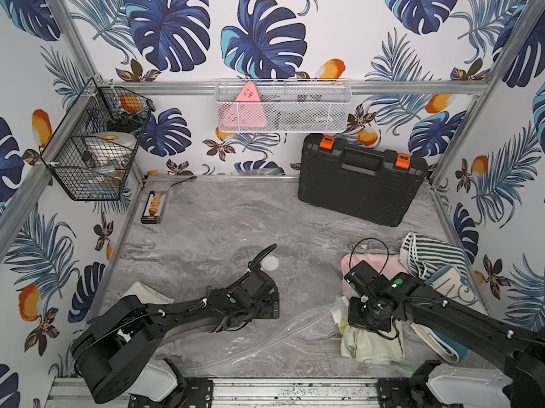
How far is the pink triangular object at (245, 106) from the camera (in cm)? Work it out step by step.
Opposite edges: (245, 85), (245, 128)
True size ≈ 12.3 cm
Size in the image = 128 − 85 = 43 px
Focal length ≈ 310 px
Distance = focal length × true size / size in the image = 310 × 12.3 / 43 = 88.7 cm
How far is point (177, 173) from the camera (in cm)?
126.7
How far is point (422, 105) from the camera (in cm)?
102.0
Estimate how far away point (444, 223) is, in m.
1.132
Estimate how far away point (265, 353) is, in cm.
82.2
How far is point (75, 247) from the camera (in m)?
0.869
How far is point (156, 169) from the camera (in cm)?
125.1
